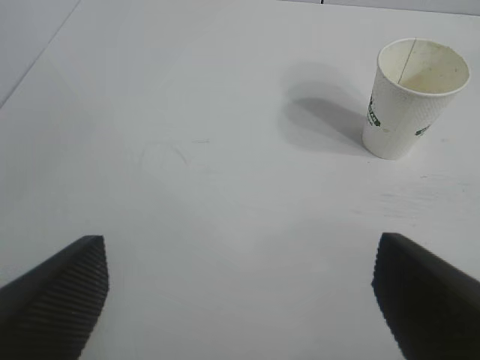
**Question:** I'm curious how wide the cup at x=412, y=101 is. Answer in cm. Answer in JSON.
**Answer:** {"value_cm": 7.8}

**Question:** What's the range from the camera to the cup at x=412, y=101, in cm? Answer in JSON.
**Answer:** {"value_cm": 36.7}

